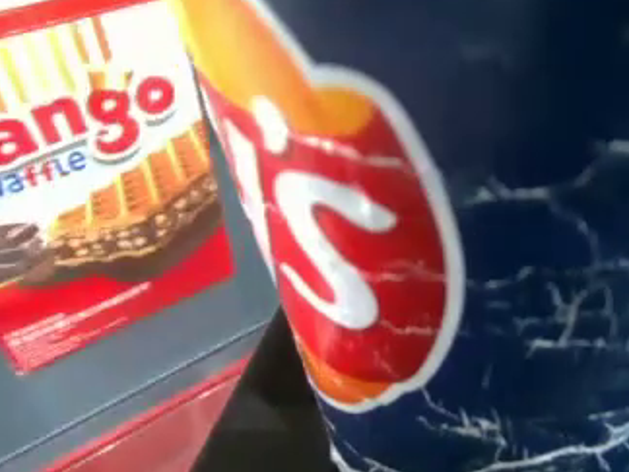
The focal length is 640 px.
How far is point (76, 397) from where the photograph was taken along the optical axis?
251 millimetres

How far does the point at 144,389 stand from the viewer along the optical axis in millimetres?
252

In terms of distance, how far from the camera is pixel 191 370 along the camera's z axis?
0.843 ft

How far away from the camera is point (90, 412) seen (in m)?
0.246

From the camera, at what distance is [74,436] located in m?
0.241
